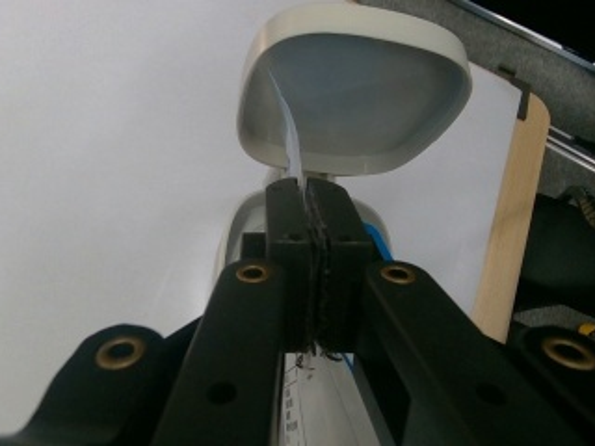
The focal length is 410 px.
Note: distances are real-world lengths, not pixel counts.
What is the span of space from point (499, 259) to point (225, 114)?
0.241 metres

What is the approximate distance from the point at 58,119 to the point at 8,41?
2.89 inches

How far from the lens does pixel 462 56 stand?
12.1 centimetres

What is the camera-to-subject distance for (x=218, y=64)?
0.311 m

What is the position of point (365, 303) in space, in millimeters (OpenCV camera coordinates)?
(13, 16, 80)

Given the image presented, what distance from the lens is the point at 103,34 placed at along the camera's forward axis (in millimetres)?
295

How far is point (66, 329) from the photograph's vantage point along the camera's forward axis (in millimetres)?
228

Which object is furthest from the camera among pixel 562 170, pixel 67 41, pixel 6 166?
pixel 562 170

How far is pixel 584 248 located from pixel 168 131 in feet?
1.159

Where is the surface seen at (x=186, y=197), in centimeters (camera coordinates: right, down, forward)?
(-7.6, -1.7, 27.1)

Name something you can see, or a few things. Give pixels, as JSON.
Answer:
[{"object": "thin film", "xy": [290, 140]}]

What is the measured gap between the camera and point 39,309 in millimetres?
228

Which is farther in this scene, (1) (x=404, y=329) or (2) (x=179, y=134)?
(2) (x=179, y=134)

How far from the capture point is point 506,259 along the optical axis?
1.085 ft

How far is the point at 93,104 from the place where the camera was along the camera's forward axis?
276 millimetres

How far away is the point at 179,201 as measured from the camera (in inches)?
10.58

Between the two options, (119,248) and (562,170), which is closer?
(119,248)

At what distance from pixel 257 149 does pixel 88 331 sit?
0.157 m
